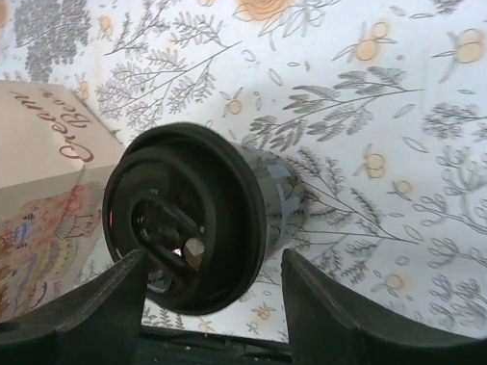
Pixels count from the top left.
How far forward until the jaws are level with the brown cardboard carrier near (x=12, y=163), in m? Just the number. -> 0.093
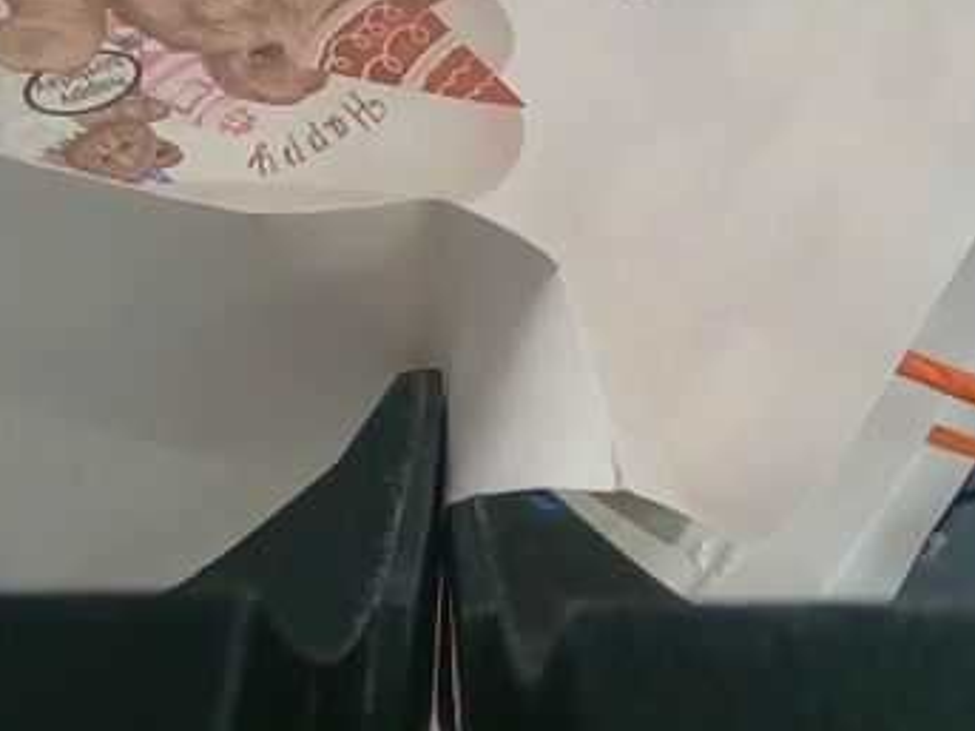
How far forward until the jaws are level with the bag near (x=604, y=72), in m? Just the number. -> 0.068
